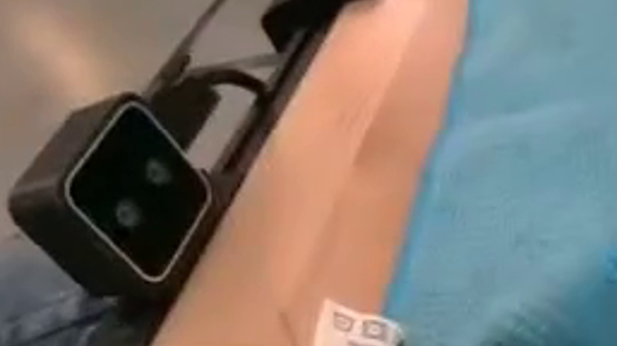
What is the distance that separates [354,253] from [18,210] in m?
0.095

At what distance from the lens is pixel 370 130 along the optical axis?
0.266 metres

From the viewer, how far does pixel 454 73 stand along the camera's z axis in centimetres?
26.5

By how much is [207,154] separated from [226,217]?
24 millimetres

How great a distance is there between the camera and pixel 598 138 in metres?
0.210

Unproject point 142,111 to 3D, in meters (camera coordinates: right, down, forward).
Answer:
(-0.050, -0.018, 0.245)

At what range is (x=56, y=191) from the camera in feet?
0.717

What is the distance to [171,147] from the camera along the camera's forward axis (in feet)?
0.826

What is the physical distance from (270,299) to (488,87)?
98mm

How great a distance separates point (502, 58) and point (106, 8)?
276.5 centimetres

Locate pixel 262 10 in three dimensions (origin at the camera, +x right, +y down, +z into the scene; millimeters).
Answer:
(-20, -74, 374)

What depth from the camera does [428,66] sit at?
0.915 ft

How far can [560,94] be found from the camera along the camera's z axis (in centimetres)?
23.3

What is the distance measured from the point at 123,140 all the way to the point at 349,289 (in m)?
0.081

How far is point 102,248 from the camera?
0.227 m

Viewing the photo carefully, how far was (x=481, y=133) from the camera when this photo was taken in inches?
9.29

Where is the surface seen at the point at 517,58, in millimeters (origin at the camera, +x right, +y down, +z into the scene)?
(69, -37, 257)
